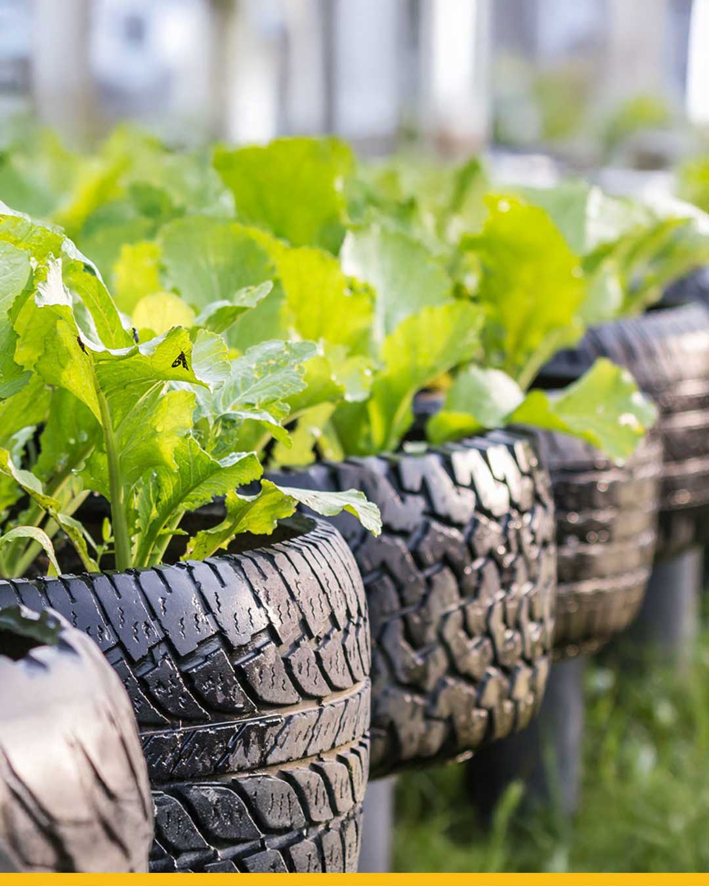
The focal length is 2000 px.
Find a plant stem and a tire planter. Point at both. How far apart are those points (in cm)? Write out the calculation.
Plant stem: at (115, 487), depth ≈ 134.2 cm
Tire planter: at (452, 592), depth ≈ 163.9 cm
Gap across the image ≈ 25.8 cm
Depth gap = 163.9 − 134.2 = 29.7 cm
Distance = √(gap across the image² + depth gap²) = √(25.8² + 29.7²) = 39.3 cm
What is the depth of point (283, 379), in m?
1.36
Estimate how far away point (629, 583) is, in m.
2.11
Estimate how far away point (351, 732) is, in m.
1.38
